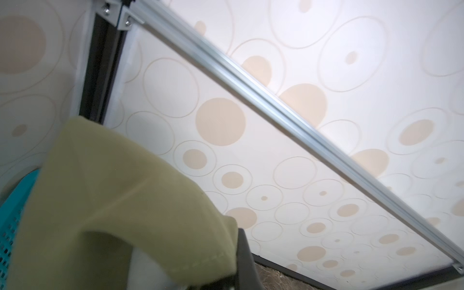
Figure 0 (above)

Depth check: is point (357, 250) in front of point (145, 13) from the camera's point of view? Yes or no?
No.

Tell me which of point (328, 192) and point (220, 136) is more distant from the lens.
Point (328, 192).

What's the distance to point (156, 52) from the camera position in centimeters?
Roughly 26.8 centimetres.

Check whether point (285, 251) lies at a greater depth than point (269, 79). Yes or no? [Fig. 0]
Yes.

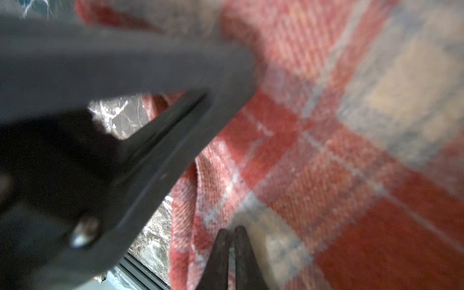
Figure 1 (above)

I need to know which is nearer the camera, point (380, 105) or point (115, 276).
Point (380, 105).

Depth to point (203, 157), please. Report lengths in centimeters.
Roughly 11.0 centimetres.

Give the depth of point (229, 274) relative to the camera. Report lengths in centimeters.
Roughly 8.3 centimetres.

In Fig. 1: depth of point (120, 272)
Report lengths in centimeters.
Roughly 30.2 centimetres.

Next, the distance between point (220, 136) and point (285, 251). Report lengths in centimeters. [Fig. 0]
Roughly 52.6 centimetres.

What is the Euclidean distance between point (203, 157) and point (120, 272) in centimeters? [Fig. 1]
Roughly 34.5 centimetres.

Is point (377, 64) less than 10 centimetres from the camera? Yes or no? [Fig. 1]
Yes.

